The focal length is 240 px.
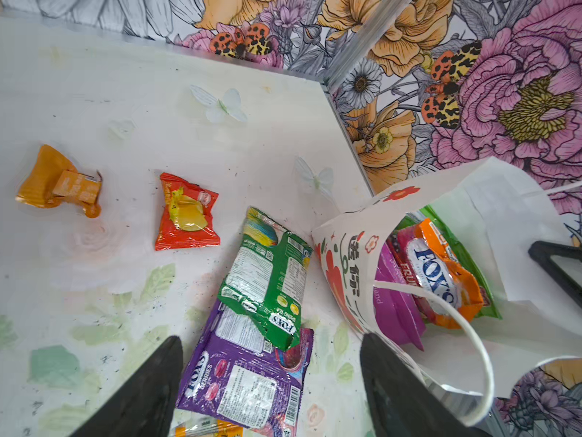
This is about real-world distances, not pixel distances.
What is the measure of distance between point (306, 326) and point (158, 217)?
27.0 centimetres

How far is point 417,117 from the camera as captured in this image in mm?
611

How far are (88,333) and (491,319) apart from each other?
1.422 feet

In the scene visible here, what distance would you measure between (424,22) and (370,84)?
16.2 centimetres

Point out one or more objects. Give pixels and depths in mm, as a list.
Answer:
- green bag [475, 271]: 302 mm
- crumpled orange sachet [58, 183]: 266 mm

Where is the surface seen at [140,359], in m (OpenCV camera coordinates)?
(-0.168, 0.147, 0.266)

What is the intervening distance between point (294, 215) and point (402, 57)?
0.473m

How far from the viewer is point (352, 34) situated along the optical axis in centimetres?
64.6

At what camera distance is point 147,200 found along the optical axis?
1.085ft

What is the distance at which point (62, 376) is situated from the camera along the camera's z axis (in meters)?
0.228

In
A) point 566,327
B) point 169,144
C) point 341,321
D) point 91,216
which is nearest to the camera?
point 566,327

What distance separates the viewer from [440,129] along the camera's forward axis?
1.900 feet

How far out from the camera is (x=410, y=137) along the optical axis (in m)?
0.633

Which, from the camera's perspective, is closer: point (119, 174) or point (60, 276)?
point (60, 276)

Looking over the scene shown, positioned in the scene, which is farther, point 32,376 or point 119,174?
point 119,174

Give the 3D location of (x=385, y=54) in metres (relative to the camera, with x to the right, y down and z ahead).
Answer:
(0.241, -0.398, 0.641)

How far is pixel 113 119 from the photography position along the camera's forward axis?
346 millimetres

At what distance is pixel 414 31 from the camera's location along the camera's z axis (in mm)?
582
